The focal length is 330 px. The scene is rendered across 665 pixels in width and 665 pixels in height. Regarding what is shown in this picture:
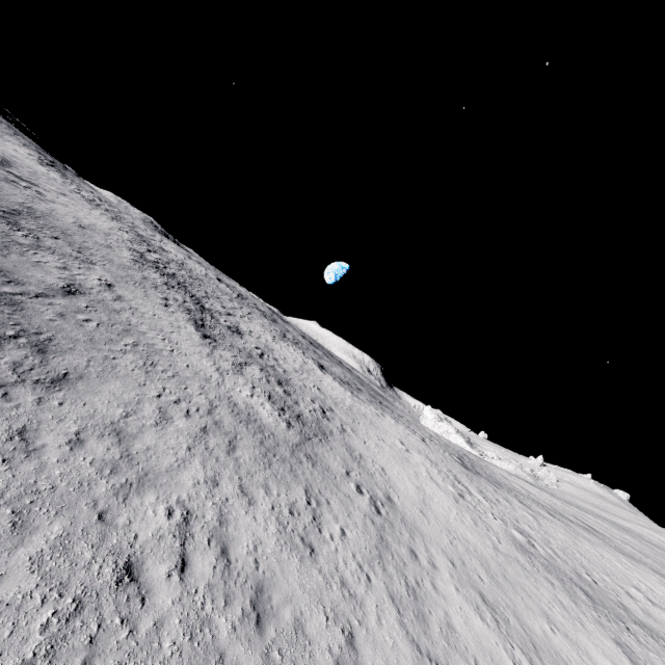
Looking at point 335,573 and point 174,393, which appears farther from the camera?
point 174,393

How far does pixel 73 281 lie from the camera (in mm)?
16547

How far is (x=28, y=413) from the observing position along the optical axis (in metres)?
8.31

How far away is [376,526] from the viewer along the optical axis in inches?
524

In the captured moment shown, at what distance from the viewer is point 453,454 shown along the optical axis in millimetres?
35312

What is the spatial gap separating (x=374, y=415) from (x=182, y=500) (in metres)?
24.5

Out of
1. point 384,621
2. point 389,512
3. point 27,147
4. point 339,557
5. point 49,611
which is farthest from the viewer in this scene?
point 27,147

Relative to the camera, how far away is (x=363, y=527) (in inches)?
500

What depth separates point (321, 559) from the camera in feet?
32.7

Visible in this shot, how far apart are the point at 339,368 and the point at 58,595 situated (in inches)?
2198

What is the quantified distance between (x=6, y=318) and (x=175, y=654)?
11174 millimetres

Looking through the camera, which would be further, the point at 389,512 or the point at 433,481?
the point at 433,481

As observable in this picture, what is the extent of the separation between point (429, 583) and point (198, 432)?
9.87 m

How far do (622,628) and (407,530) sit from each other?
12537 millimetres

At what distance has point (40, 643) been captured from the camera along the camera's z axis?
5.01 m

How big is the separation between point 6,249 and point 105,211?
39.8m

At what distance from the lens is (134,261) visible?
93.4ft

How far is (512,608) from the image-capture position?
13.3m

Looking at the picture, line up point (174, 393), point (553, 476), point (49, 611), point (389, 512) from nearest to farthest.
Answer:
point (49, 611), point (174, 393), point (389, 512), point (553, 476)

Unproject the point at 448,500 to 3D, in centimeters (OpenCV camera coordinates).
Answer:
(708, 1026, 2033)

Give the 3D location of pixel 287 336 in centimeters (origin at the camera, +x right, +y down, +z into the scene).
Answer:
(-702, 56, 5162)

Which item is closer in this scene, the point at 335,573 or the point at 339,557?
the point at 335,573

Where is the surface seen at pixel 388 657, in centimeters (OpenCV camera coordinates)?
(139, 814, 834)
